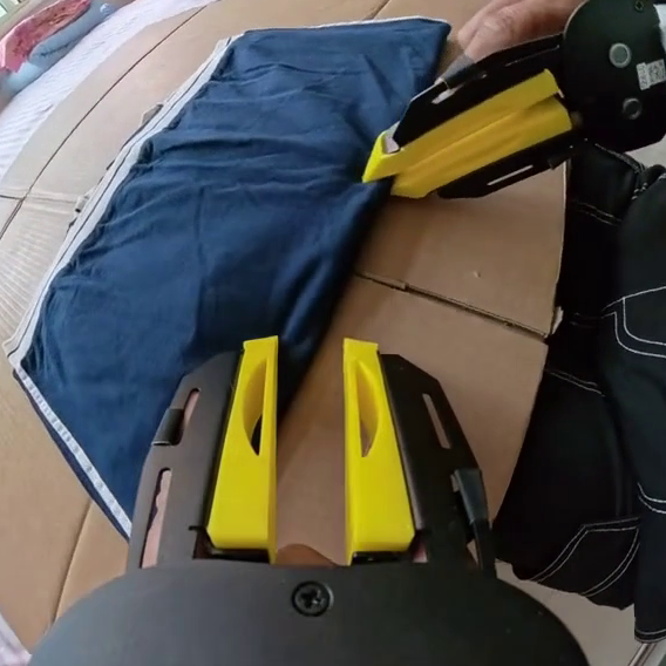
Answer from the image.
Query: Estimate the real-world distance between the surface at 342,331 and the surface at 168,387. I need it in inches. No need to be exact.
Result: ~6in
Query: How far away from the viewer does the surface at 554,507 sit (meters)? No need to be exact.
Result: Maybe 0.24m.
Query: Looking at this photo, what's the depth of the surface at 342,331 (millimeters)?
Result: 268mm.
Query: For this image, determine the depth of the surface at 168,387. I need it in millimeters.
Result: It's about 236mm away.
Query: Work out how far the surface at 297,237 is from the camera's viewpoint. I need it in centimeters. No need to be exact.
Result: It's 26cm away.
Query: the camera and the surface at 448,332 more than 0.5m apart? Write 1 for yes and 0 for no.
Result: 0
